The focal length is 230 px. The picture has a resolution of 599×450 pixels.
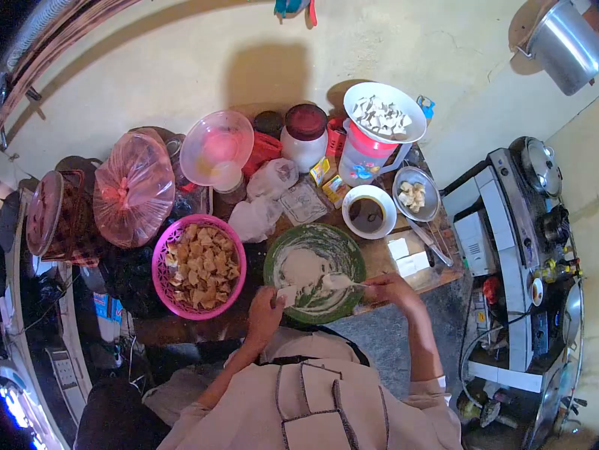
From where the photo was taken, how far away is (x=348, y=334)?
1.260 meters

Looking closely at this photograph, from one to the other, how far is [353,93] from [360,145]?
130mm

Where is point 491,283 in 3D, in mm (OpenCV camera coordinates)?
(1302, 401, 1128)

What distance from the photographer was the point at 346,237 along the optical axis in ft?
1.849

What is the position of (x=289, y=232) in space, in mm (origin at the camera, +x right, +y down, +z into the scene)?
(-25, 19, 564)

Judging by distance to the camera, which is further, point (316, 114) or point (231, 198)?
point (231, 198)

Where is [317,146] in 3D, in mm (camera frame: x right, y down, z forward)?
(46, -212, 599)

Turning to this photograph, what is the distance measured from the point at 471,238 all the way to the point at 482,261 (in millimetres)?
184

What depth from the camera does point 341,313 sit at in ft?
1.757

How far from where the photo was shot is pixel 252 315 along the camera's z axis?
1.338 ft

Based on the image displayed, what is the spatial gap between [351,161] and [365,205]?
0.376m

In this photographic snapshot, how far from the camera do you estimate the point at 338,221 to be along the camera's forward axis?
658mm

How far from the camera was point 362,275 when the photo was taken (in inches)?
21.67

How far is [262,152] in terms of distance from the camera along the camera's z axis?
1.923 ft

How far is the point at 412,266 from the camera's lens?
23.34 inches

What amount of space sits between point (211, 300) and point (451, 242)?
737mm

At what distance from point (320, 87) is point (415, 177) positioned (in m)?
0.389

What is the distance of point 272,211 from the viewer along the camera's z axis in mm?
592

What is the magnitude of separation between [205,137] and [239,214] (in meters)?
0.242
